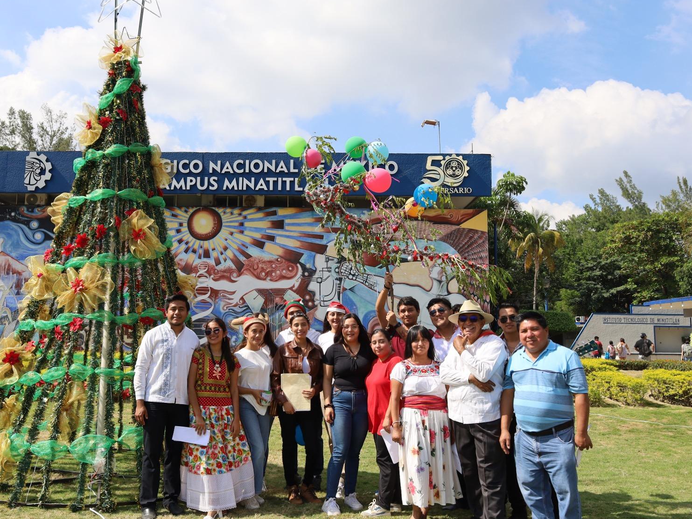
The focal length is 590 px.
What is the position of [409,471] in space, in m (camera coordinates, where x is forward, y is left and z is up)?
(4.44, -0.48, -1.62)

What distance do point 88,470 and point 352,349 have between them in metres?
2.78

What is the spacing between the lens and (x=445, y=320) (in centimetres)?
496

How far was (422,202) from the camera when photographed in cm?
698

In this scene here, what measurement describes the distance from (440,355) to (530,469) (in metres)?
1.30

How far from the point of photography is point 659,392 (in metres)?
12.6

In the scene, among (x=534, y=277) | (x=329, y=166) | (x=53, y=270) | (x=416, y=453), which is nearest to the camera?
(x=416, y=453)

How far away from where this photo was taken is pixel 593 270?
3946 centimetres

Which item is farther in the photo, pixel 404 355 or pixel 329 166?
pixel 329 166

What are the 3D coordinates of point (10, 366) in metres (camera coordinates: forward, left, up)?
(5.24, 3.12, -1.00)

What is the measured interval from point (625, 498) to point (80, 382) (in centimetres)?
546

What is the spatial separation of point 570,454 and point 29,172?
70.0 ft

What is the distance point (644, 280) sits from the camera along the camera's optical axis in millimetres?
38031

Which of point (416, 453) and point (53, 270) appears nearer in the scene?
point (416, 453)

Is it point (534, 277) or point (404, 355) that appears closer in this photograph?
point (404, 355)

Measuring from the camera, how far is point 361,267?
6557 mm

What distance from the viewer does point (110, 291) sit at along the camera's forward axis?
5.30 metres

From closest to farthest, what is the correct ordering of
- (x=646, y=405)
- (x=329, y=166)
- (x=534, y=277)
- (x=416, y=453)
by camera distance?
1. (x=416, y=453)
2. (x=329, y=166)
3. (x=646, y=405)
4. (x=534, y=277)

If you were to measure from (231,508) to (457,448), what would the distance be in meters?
1.90

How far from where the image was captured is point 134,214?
18.0 feet

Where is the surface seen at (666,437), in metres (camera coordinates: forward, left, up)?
(9.09, -4.82, -2.70)

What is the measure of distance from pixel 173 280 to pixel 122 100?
1910mm

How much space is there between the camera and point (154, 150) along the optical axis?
20.0 ft
